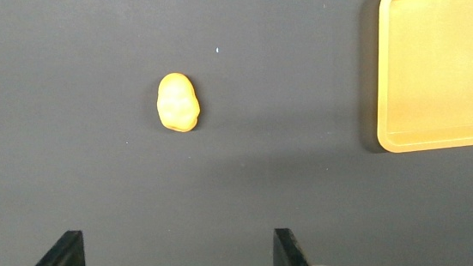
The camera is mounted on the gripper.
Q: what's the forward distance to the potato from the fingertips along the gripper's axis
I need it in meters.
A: 0.349 meters.
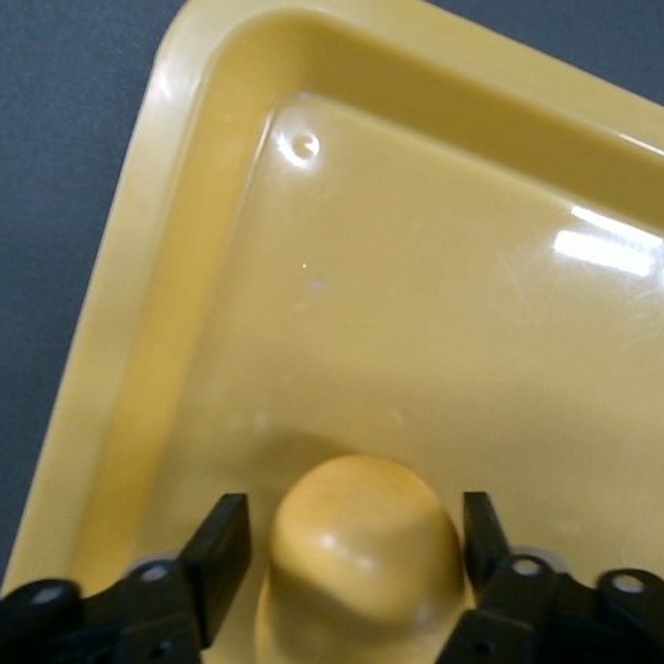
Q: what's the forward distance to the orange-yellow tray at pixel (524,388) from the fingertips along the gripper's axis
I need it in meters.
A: 0.024 meters.
